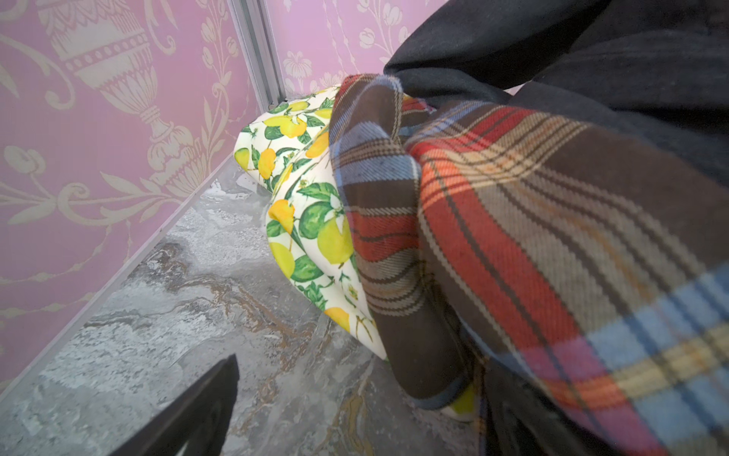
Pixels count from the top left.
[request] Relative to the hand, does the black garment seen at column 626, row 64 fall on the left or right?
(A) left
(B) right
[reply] B
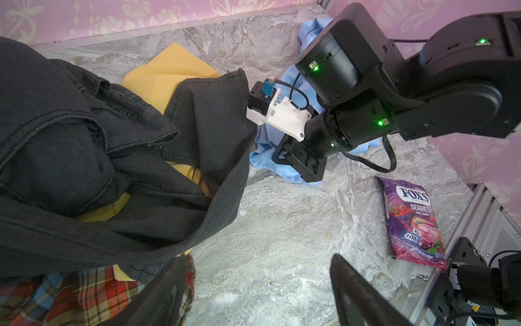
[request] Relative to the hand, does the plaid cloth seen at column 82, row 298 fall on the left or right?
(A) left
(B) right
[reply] A
